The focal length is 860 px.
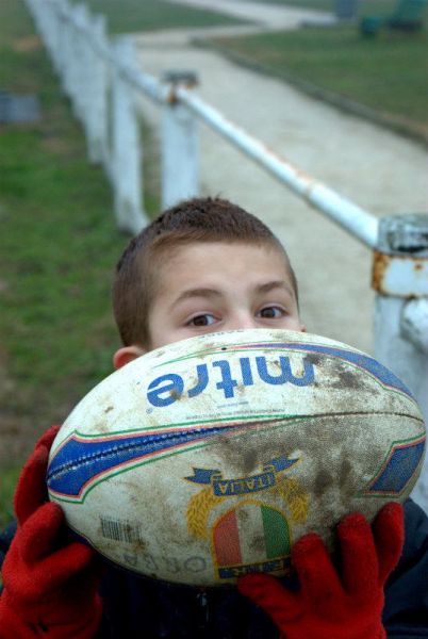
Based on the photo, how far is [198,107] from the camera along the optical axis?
425cm

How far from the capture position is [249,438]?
144cm

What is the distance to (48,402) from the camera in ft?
13.6

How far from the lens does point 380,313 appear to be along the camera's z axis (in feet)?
7.00

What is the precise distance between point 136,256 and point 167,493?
0.81 metres

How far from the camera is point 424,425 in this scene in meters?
1.67

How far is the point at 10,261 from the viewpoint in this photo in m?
6.18

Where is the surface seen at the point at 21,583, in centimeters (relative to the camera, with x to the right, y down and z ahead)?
(-35, 48, 156)

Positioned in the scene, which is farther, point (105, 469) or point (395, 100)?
point (395, 100)

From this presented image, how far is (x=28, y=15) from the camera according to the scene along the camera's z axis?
2836cm

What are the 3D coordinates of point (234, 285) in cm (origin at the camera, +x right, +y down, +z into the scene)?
(4, -7, 183)

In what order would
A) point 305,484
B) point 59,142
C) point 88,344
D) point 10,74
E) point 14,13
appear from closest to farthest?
1. point 305,484
2. point 88,344
3. point 59,142
4. point 10,74
5. point 14,13

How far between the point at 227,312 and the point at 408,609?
72 centimetres

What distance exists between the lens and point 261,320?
185cm

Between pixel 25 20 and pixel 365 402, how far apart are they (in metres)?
27.2

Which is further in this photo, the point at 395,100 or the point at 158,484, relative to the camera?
the point at 395,100

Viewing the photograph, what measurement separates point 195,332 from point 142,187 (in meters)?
6.37

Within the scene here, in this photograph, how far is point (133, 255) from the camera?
2.16m

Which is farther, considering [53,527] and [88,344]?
[88,344]

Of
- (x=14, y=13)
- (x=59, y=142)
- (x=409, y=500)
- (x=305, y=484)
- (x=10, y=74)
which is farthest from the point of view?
(x=14, y=13)

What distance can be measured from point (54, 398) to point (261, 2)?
3251 cm

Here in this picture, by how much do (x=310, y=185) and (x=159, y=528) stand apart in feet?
4.92

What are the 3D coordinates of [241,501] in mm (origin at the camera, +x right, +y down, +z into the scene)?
(45, 298, 1419)
